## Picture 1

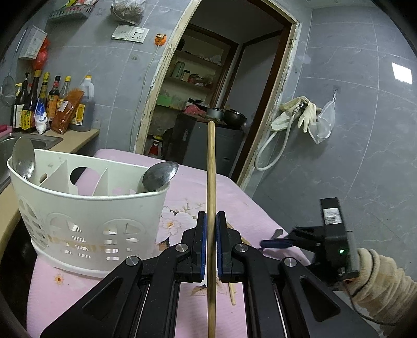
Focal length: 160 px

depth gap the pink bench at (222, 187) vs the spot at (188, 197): 123 mm
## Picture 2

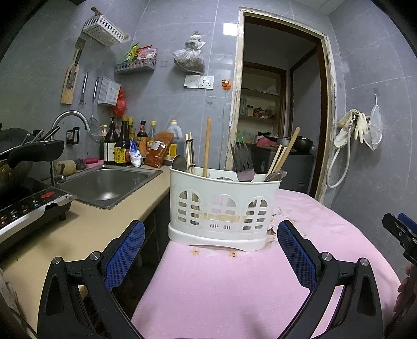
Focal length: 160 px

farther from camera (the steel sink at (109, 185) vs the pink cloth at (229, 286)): The steel sink
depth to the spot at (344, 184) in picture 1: 571 mm
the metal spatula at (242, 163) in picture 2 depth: 216 mm
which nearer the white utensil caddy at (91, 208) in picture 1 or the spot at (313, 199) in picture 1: The white utensil caddy at (91, 208) in picture 1
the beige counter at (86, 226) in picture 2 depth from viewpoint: 238 mm
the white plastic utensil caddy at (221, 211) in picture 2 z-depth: 240 mm
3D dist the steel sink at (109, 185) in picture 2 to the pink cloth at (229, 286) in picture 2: 744 mm
